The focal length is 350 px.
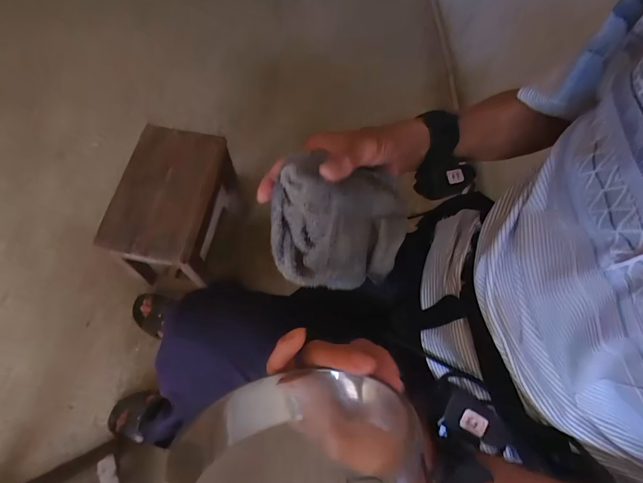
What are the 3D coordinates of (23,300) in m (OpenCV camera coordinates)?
(-0.866, 0.172, 0.965)

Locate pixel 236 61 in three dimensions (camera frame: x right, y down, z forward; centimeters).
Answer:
(-21.3, -44.5, 86.1)

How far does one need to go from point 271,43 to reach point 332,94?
27.8cm

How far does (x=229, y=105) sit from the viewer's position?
1.09 meters

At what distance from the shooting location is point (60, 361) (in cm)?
91.6

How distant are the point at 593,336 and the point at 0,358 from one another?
4.168ft

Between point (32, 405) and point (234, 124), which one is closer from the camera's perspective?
point (32, 405)

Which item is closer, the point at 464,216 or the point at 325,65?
the point at 464,216

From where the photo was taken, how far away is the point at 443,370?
0.41 m

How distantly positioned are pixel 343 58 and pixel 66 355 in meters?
1.04

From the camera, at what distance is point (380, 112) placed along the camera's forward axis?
112.1cm

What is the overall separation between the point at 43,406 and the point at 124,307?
318 millimetres

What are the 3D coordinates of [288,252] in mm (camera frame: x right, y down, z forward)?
(-36, 12, 379)

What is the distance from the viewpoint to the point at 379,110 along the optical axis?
3.621 feet

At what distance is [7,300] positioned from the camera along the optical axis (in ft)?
3.16

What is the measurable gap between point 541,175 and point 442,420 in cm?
23.1

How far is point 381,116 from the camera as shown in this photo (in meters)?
1.15

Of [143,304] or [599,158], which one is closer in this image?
[599,158]

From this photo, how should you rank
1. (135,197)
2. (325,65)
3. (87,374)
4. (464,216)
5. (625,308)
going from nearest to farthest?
(625,308)
(464,216)
(135,197)
(325,65)
(87,374)

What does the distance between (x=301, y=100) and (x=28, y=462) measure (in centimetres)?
117.6

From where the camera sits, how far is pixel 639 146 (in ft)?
0.72

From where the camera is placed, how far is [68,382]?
903mm

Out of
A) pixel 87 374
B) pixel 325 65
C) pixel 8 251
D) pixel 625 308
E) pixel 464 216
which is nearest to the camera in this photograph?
pixel 625 308
